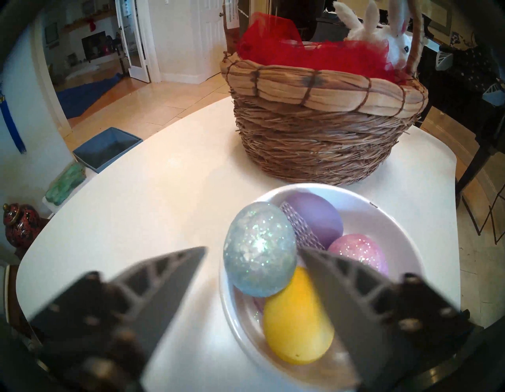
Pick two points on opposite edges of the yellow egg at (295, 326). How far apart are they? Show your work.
True span: about 4.0 cm
Edge pixels: (279, 291), (312, 362)
Span in the image = sqrt((312 - 279)^2 + (362 - 291)^2) = 78 px
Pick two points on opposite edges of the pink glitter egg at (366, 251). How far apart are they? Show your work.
True span: about 3.4 cm
Edge pixels: (336, 239), (385, 259)
Span in the image = sqrt((385 - 336)^2 + (259 - 239)^2) = 53 px
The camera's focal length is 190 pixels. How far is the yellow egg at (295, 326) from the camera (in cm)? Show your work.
Depth = focal length * true span / span in the image = 190 * 4.0 / 78 = 9.7 cm
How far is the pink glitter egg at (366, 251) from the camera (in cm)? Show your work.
Depth = focal length * true span / span in the image = 190 * 3.4 / 53 = 12.2 cm
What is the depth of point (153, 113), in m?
2.054
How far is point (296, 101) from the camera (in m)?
0.145
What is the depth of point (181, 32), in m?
2.217
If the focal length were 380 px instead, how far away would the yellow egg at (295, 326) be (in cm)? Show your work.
Depth = focal length * true span / span in the image = 380 * 4.0 / 78 = 19.5 cm
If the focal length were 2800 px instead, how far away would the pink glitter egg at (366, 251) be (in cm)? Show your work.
Depth = focal length * true span / span in the image = 2800 * 3.4 / 53 = 179.6 cm
